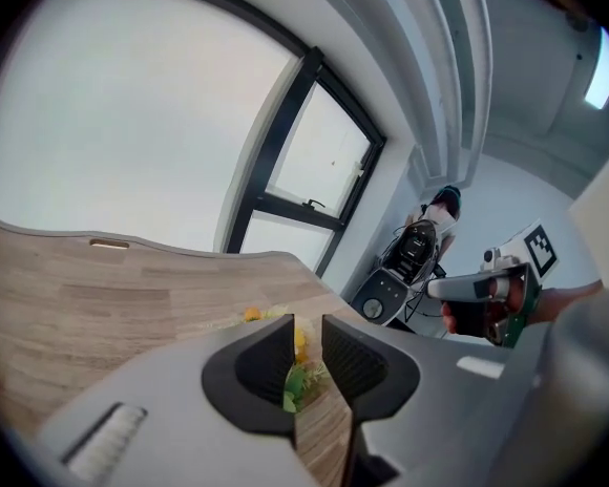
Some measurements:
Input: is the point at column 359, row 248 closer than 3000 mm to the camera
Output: yes
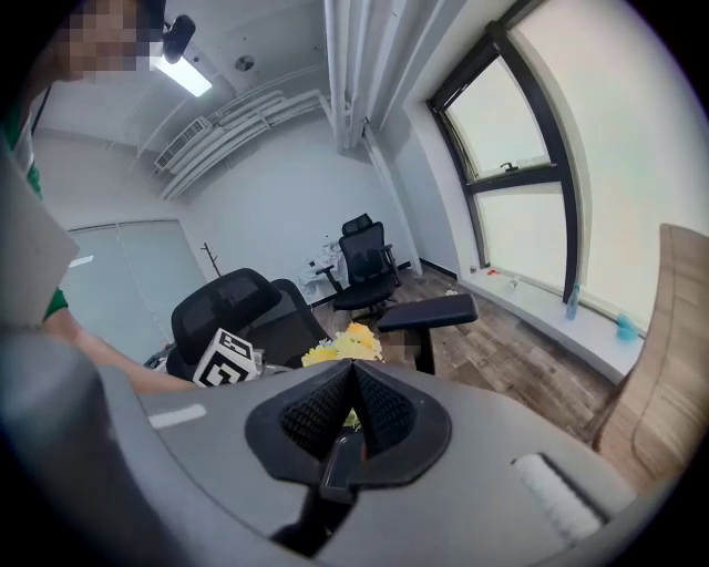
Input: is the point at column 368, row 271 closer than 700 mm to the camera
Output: no
